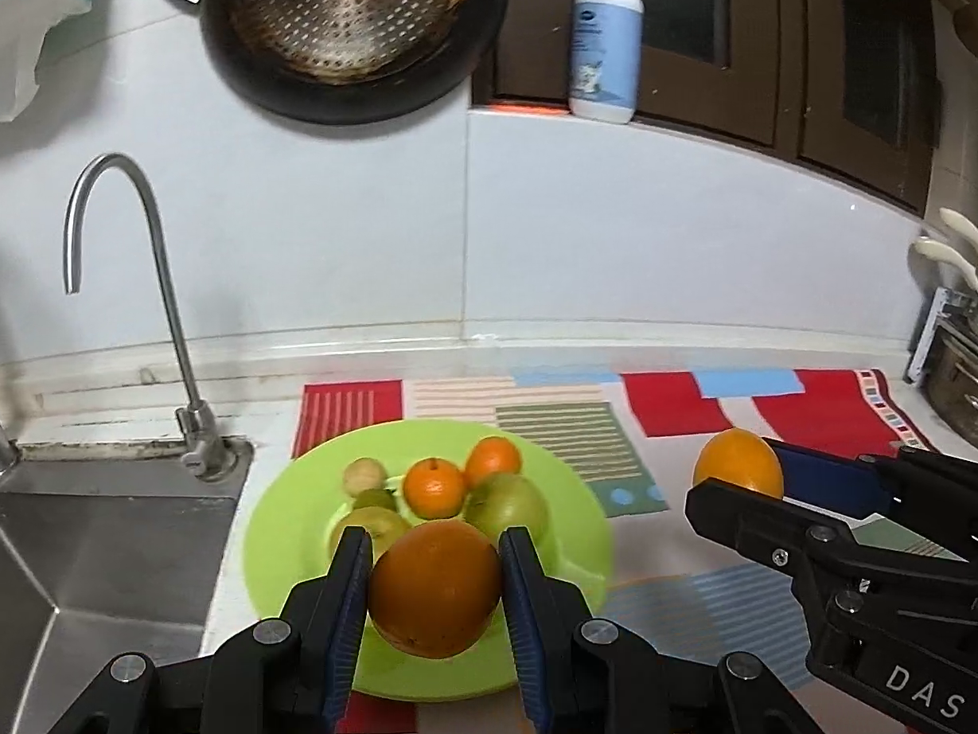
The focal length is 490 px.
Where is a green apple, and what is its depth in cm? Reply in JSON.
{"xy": [508, 509], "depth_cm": 26.5}
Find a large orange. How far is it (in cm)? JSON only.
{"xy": [437, 588], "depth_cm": 10.2}
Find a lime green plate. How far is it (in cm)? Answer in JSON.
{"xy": [282, 536], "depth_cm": 28.5}
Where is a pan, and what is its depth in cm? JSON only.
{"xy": [353, 3], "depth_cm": 23.8}
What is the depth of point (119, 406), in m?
0.425
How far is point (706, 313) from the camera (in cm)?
44.9
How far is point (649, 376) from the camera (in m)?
0.446
